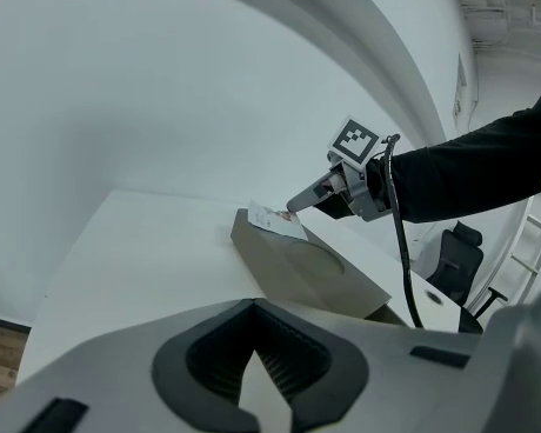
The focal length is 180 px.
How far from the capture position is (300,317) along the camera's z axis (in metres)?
0.083

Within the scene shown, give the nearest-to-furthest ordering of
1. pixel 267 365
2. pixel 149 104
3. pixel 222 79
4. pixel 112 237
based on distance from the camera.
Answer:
pixel 267 365 → pixel 112 237 → pixel 149 104 → pixel 222 79

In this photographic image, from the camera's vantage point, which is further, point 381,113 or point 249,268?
point 381,113

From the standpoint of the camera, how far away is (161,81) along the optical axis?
30.2 centimetres

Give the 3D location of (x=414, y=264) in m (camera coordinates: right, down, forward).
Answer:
(1.663, 0.544, 1.745)

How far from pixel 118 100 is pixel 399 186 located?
553 millimetres

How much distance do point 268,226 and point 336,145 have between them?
0.524ft

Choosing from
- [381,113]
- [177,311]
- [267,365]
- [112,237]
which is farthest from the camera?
[381,113]

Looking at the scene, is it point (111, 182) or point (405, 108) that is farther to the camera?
point (405, 108)

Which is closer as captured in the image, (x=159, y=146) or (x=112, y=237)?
(x=112, y=237)

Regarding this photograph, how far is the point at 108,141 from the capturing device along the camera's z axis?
298mm

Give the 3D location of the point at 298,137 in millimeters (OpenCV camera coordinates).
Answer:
(92, -256, 546)

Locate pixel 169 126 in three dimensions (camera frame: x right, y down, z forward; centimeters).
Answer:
(-23.8, -21.9, 35.9)

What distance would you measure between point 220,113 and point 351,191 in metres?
0.365

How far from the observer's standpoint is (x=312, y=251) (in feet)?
0.832

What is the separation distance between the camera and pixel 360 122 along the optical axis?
235mm

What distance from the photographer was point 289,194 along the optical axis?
0.634 m

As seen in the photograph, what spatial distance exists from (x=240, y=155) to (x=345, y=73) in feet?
1.642

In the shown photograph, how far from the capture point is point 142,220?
0.283 meters

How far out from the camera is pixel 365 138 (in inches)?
9.21

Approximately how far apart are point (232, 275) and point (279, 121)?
451mm

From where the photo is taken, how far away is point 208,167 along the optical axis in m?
0.453
